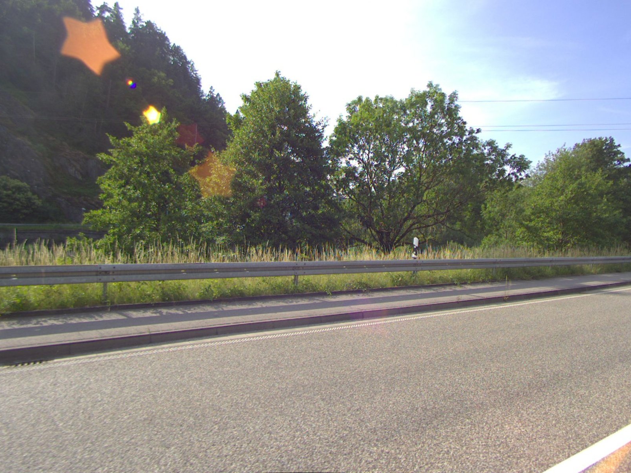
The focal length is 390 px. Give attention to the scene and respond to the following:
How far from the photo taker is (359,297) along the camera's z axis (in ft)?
28.9

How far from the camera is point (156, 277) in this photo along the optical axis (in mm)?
7270

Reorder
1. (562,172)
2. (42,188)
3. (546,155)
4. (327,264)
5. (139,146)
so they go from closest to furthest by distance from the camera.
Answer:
(327,264) → (139,146) → (562,172) → (546,155) → (42,188)

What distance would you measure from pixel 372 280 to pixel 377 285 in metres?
0.36

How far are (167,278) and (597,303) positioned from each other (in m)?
10.3

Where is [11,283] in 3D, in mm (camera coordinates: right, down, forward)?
(-4855, 714, 6053)

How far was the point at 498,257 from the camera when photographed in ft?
45.1

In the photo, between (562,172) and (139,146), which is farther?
(562,172)

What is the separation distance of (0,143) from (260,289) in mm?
86024

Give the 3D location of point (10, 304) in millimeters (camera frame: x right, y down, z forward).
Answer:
(-4807, 1034, 5971)

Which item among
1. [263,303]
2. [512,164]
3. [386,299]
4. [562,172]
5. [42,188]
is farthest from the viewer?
[42,188]

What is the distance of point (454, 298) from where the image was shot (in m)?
9.41

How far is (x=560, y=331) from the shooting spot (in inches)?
258

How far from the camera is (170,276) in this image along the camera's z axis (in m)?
7.36

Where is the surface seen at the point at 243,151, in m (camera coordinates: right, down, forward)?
(-3.63, -4.08, 19.27)

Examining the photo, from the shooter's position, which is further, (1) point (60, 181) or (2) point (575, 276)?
(1) point (60, 181)

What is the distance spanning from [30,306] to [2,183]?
76.4 meters

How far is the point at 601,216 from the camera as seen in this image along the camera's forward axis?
2709cm

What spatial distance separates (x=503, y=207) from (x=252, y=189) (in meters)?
32.9

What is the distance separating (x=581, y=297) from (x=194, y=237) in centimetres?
1575

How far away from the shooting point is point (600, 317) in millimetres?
7903

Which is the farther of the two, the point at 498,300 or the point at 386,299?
the point at 498,300

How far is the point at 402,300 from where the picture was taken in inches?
344
